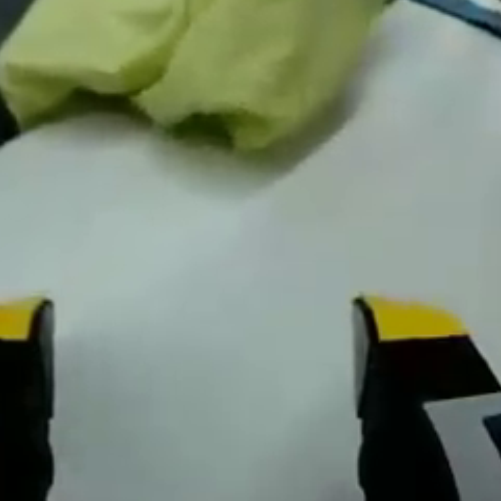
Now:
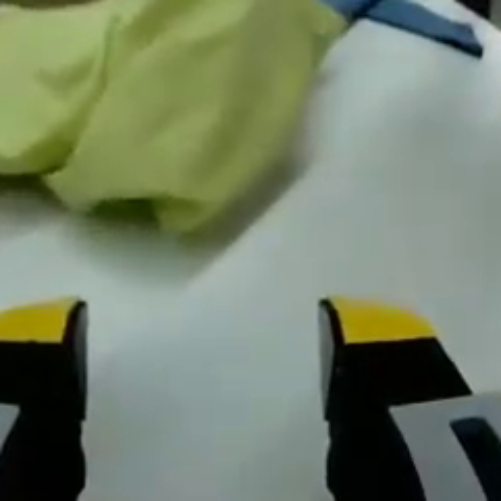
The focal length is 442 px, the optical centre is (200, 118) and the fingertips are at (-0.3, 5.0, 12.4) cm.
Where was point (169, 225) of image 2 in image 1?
[243, 143]
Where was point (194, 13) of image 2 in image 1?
out of view
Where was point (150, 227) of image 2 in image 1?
[225, 145]
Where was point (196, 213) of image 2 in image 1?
[268, 131]
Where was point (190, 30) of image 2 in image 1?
out of view
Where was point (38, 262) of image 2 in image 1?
[122, 173]
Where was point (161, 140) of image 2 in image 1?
[241, 67]
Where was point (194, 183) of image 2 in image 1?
[269, 103]
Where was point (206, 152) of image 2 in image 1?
[280, 80]
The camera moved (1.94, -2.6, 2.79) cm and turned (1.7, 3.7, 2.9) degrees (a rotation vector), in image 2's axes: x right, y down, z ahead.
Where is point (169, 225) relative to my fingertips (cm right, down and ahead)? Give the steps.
In image 1: (243, 143)
Lens distortion: small
Without the rotation = (243, 143) rotated by (-1.7, -3.7, -2.9) degrees = (216, 155)
Parallax in y = 155 - 225 = -70 px
Pixels from centre = 155 - 118 = 37 px
Depth = (focal length × move down - pixels from centre × move ahead) / parallax = (442 × (-2.6) - 37 × 2.79) / (-70) = (-1149.2 - 103.23) / (-70) = -1252.43 / (-70) = 17.9 cm
Right of the camera = (x - centre x) × depth / focal length = (169 - 200) × 17.9 / 442 = -1.3 cm
Down from the camera = (y - centre y) × depth / focal length = (225 - 118) × 17.9 / 442 = 4.3 cm
From the fingertips = (right, down, depth) - fingertips = (-1.3, 4.3, 17.9) - (-0.3, 5.0, 12.4) = (-1.0, -0.7, 5.5) cm
Between the fingers? no
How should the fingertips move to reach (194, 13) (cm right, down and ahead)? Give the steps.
In image 1: out of view, so can't triangulate
Depth ≈ 19.8 cm
Right of the camera = (x - centre x) × depth / focal length = (194 - 200) × 19.8 / 442 = -0.3 cm
Down from the camera = (y - centre y) × depth / focal length = (13 - 118) × 19.8 / 442 = -4.7 cm
From the fingertips = (right, down, depth) - fingertips = (-0.3, -4.7, 19.8) - (-0.3, 5.0, 12.4) = (0.0, -9.7, 7.4) cm
Between the fingers? no
